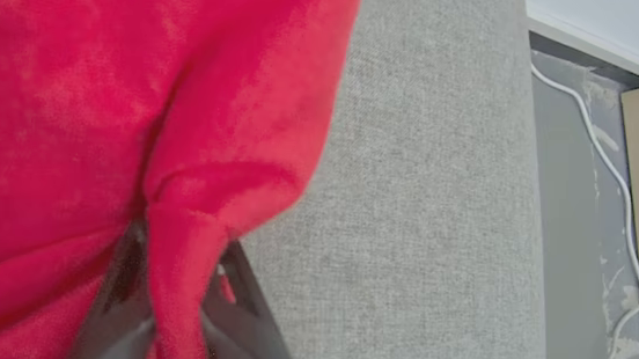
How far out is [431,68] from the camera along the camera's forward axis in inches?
8.10

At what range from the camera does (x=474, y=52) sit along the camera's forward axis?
223 mm

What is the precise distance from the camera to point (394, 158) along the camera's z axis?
0.611 feet

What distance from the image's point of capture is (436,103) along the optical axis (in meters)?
0.204

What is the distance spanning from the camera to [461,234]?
0.655 ft

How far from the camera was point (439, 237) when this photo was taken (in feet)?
0.633

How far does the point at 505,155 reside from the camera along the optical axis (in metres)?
0.222

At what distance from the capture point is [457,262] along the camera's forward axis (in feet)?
0.645

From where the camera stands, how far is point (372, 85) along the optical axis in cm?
18.5
